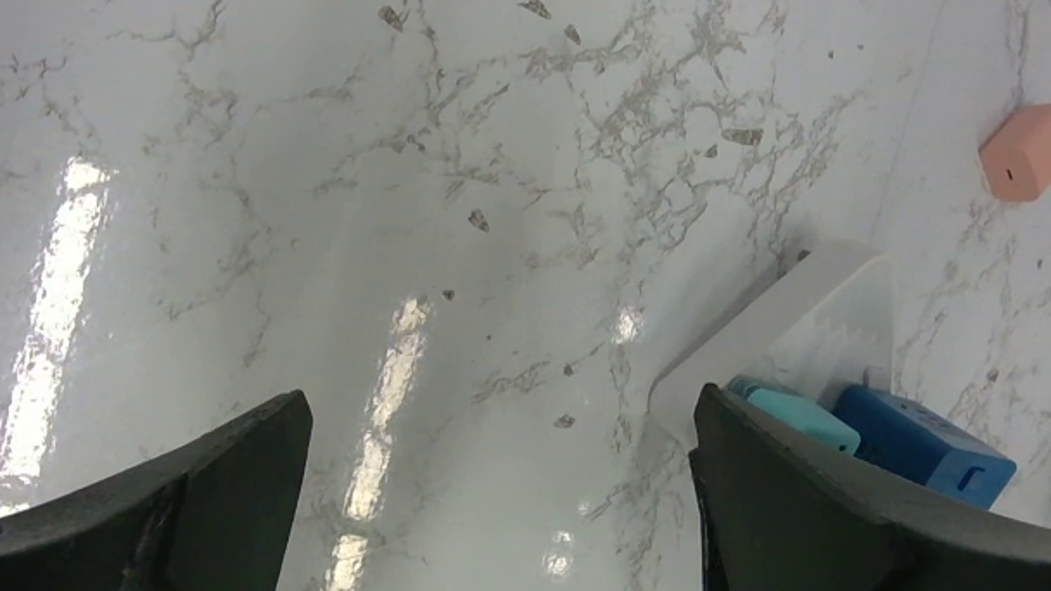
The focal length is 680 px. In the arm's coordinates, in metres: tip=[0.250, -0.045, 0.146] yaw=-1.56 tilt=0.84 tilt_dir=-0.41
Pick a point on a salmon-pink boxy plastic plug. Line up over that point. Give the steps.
Salmon-pink boxy plastic plug: at (1019, 149)
Where the gripper would land: (364, 329)
Gap right in the picture ≈ 0.384 m
Gap up in the picture ≈ 0.087 m
Picture right, in the arm's axes = (cos(yaw), sin(yaw)) = (cos(-1.56), sin(-1.56)) = (0.011, -1.000)
Picture up, in the arm's axes = (-sin(yaw), cos(yaw)) = (1.000, 0.011)
Move = gap right · picture right + gap up · picture up = 0.384 · (0.011, -1.000) + 0.087 · (1.000, 0.011) = (0.091, -0.383) m
Goal = tip + move = (0.250, -0.045) + (0.091, -0.383) = (0.341, -0.428) m
Length of the move = √(0.091² + (-0.383)²) = 0.394 m
Already lined up (within 0.02 m)? 0.394 ≥ 0.02, so no
